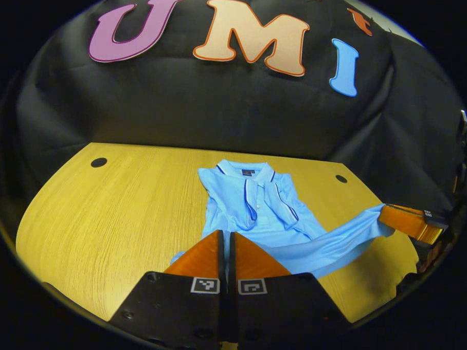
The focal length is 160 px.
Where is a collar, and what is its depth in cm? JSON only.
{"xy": [231, 168], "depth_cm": 43.8}
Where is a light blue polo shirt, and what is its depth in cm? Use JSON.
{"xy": [256, 207], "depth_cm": 32.5}
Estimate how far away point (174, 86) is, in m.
0.390
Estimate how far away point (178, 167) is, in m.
0.430
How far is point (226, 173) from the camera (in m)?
0.418
